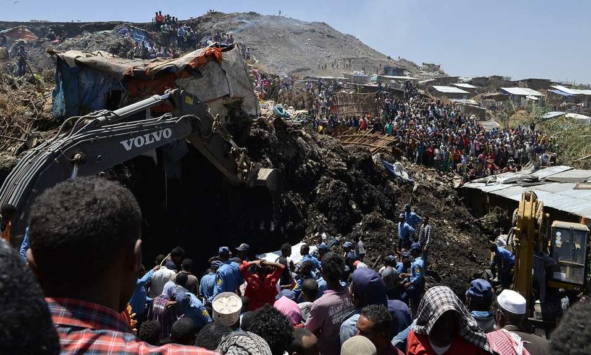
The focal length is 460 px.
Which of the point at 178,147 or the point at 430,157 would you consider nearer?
the point at 178,147

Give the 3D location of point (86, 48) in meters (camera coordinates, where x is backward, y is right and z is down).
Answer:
(-32.50, -14.74, -9.12)

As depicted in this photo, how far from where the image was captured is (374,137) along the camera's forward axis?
1872 centimetres

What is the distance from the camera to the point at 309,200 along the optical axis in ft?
41.8

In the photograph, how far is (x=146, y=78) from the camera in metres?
11.1

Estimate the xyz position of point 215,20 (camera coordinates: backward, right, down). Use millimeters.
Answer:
(-49719, -8674, -17013)

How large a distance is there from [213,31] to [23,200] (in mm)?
42315

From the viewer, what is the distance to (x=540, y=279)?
829 centimetres

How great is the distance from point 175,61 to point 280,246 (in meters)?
5.25

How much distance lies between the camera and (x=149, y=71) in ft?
35.8

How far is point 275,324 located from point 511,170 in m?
18.6

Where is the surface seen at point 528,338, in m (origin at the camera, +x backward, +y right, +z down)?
(-3.25, 1.65, 1.14)

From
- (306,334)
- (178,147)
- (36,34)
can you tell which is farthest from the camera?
(36,34)

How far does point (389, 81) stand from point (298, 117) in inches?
1038

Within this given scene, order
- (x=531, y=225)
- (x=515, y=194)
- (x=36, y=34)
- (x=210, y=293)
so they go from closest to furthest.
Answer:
(x=210, y=293) < (x=531, y=225) < (x=515, y=194) < (x=36, y=34)

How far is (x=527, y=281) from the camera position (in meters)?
7.89

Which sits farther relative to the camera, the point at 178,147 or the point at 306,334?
the point at 178,147

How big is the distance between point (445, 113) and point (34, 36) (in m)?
30.7

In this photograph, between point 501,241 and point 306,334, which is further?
point 501,241

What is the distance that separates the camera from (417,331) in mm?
3137

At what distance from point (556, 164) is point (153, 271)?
19399 millimetres

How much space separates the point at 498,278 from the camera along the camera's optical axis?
994cm

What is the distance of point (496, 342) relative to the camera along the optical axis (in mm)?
3158
